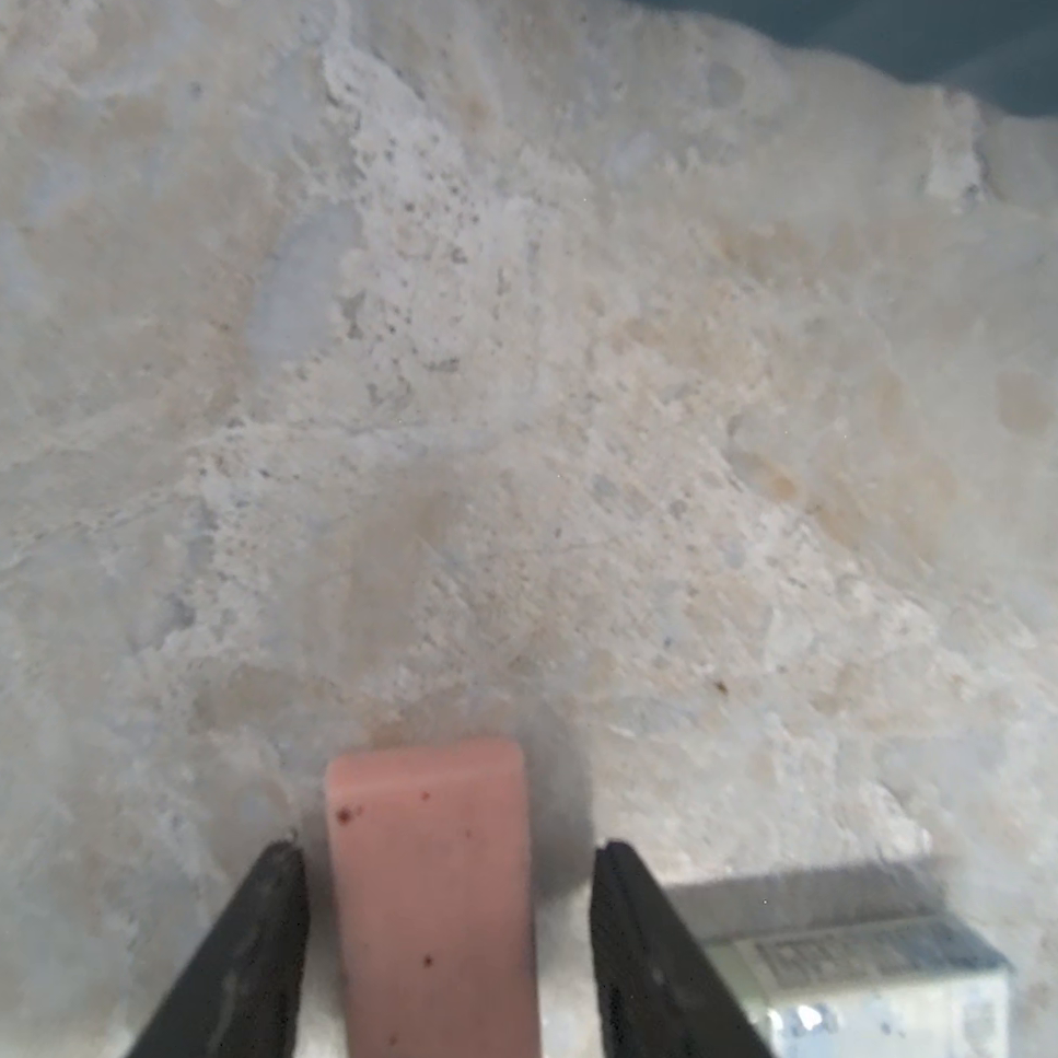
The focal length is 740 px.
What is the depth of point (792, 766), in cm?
10.3
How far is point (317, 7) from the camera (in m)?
0.089
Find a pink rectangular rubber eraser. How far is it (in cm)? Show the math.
Position in the image: (429, 810)
Edges: (340, 928), (530, 917)
Apparent size = √((530 - 340)² + (928 - 917)²) = 190 px
Real size ≈ 2.3 cm
Depth = focal length · real size / apparent size = 740 · 2.3 / 190 = 9.0 cm
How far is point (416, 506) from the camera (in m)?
0.095
